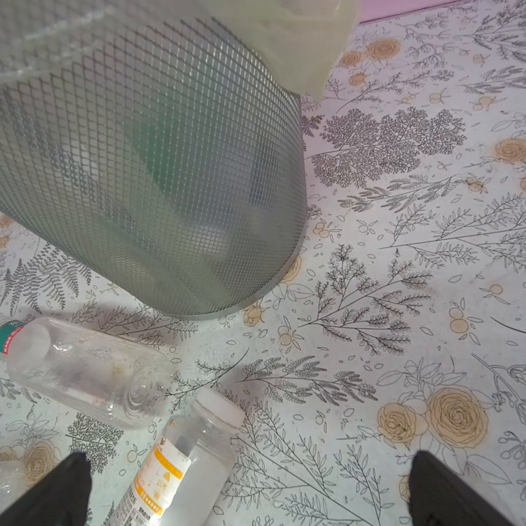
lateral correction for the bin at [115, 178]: Left.
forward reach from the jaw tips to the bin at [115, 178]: 4in.
